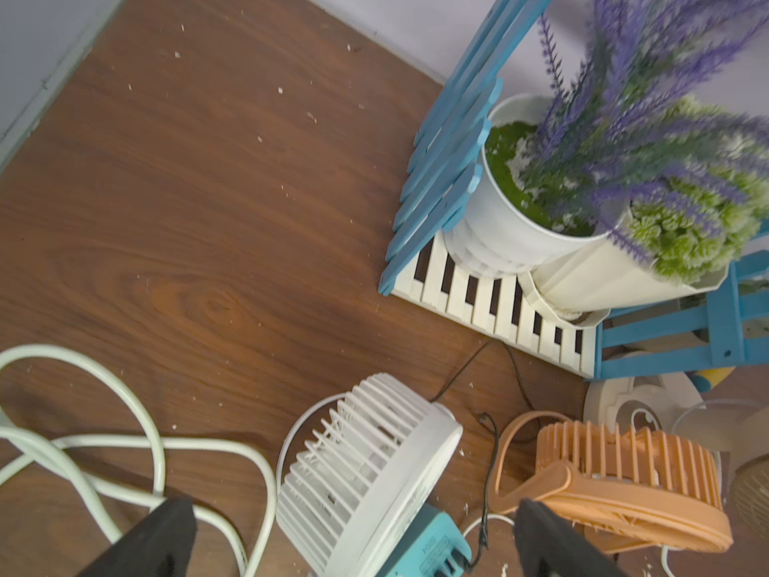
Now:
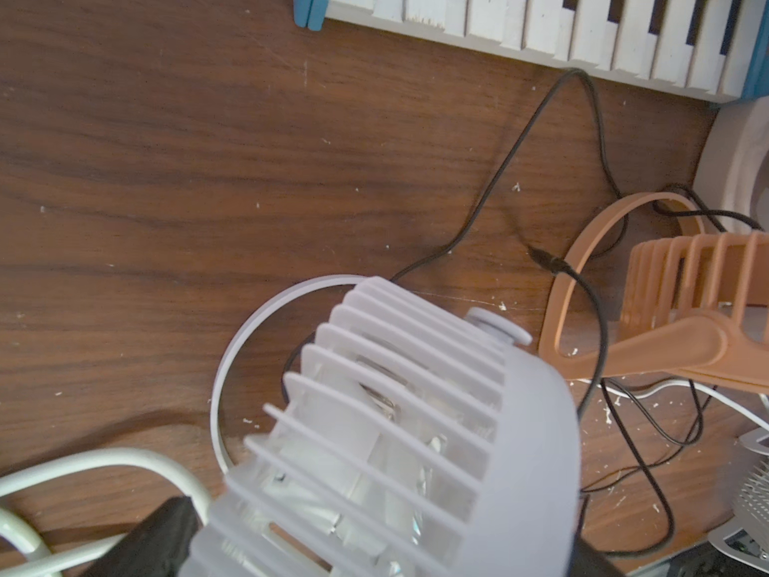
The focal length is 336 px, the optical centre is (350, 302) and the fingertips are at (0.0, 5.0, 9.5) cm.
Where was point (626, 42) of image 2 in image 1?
[522, 334]
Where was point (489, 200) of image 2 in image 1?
[453, 385]
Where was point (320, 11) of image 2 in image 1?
[389, 290]
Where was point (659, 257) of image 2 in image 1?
[550, 435]
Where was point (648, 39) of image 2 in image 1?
[533, 336]
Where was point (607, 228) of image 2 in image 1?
[524, 421]
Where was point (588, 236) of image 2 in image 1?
[514, 424]
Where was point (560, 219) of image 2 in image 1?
[497, 411]
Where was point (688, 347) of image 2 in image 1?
[554, 479]
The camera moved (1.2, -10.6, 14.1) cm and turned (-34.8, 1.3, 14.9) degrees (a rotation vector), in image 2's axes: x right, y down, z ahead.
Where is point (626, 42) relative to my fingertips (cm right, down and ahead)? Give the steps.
Same point in image 1: (522, 334)
Lens distortion: small
Corrected for the turn = (522, 334) rotated by (34.8, -1.3, -14.9) degrees = (517, 59)
Shift in x = 517 - 626 = -109 px
Pixels from centre = 517 - 350 = 167 px
Depth = (focal length · move right - pixels from centre · move ahead) / shift = (336 · 1.2 - 167 · 14.1) / (-109) = (403.2 - 2354.7) / (-109) = -1951.5 / (-109) = 17.9 cm
Right of the camera ≈ 14.8 cm
Down from the camera ≈ -13.1 cm
Offset = (right, down, depth) - fingertips = (14.8, -13.1, 17.9) - (0.0, 5.0, 9.5) = (14.8, -18.1, 8.4) cm
If I closed now, would that point be between the fingertips? no
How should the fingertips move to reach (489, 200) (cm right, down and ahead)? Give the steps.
Same point in image 1: (453, 385)
Lens distortion: small, but non-square pixels can throw off triangulation
Estimated depth ≈ 19.3 cm
Right of the camera ≈ 8.0 cm
Down from the camera ≈ -5.5 cm
Offset = (right, down, depth) - fingertips = (8.0, -5.5, 19.3) - (0.0, 5.0, 9.5) = (8.0, -10.5, 9.8) cm
If I closed now, would that point be between the fingertips? no
